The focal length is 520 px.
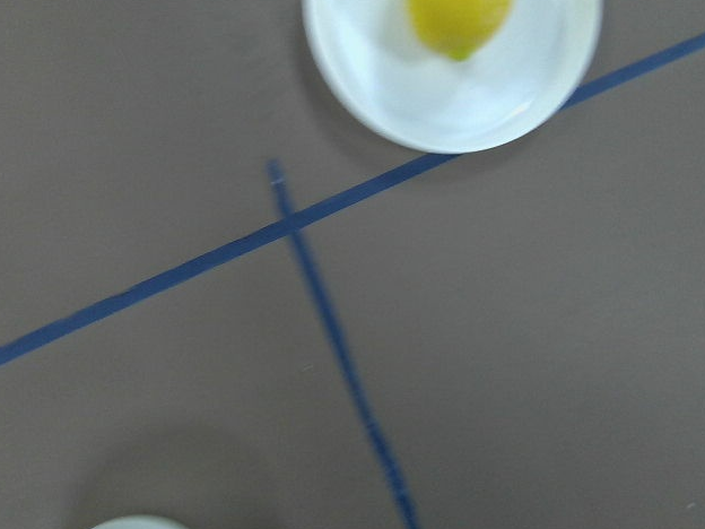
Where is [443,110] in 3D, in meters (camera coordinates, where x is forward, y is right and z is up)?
(0.340, 0.059, 0.100)

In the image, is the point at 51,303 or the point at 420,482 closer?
the point at 51,303

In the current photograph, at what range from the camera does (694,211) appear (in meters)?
0.37

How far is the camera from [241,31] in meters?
0.32

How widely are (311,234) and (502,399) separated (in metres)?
0.17

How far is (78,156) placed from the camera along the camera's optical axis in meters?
0.31

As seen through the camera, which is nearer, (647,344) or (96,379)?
(96,379)

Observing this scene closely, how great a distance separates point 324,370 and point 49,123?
21.9 cm

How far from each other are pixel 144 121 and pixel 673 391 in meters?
0.40

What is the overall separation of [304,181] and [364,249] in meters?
0.06

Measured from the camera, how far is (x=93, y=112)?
0.31 m

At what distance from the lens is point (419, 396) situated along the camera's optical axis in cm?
33.7

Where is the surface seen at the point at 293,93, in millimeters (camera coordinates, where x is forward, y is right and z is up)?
(326, -37, 107)

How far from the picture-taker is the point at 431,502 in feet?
1.12

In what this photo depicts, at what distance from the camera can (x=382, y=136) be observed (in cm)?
33.6

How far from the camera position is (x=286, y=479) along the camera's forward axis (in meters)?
0.33

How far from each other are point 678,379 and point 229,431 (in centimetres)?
30.9

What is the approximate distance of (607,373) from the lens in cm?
36.1

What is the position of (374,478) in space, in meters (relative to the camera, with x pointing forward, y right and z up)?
(0.336, 0.014, -0.137)

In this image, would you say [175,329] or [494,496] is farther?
[494,496]

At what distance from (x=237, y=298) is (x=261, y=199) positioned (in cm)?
6.3
